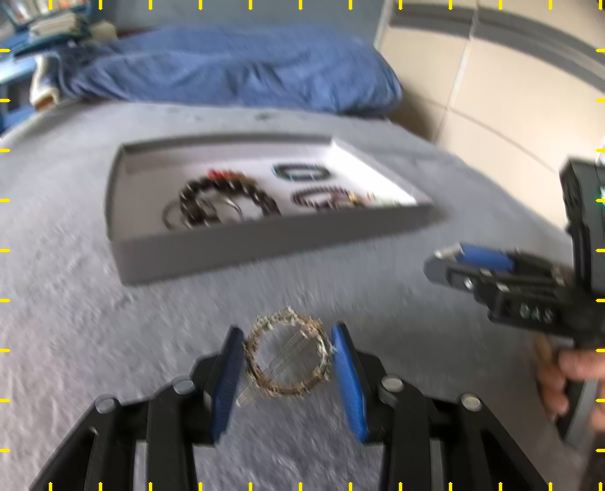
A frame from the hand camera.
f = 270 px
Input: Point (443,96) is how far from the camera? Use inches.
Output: 50.2
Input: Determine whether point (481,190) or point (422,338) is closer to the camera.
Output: point (422,338)
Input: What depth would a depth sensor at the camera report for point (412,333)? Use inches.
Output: 6.3
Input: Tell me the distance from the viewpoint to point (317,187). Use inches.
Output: 11.4
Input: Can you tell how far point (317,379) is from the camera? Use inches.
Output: 4.4
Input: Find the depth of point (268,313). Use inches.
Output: 6.0
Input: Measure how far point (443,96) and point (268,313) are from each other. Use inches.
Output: 66.6
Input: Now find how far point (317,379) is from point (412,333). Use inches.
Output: 3.2
